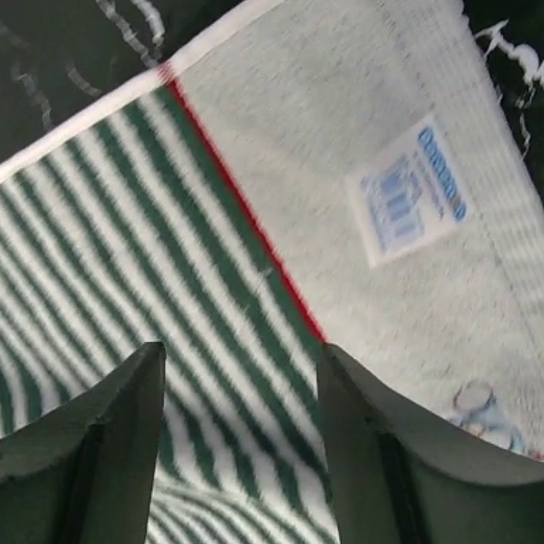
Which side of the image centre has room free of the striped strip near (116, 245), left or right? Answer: Right
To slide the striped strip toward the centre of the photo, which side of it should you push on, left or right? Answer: Left
